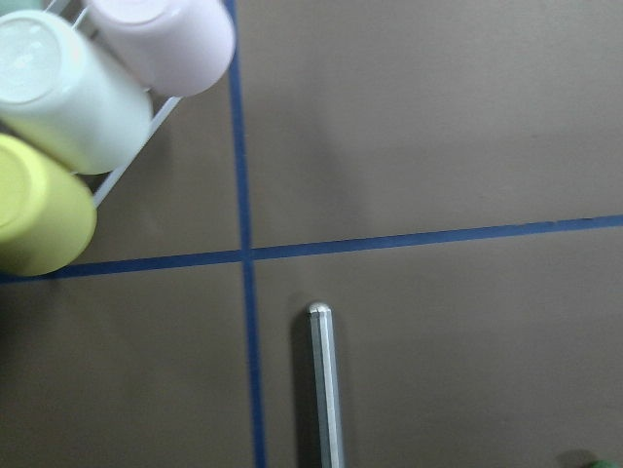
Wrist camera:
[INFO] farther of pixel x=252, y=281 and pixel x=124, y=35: Pixel x=252, y=281
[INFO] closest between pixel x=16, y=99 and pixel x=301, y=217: Pixel x=16, y=99
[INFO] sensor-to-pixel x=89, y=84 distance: 23.4 centimeters
